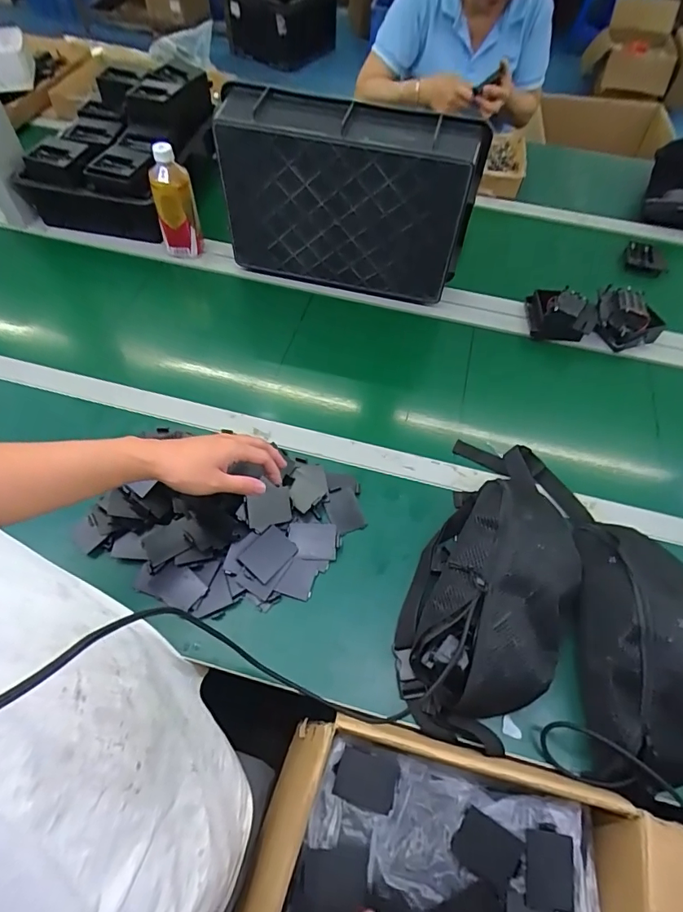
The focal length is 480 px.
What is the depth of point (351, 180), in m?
0.731
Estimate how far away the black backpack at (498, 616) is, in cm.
56.9
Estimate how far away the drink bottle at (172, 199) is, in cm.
83.4
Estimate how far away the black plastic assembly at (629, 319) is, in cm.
83.9
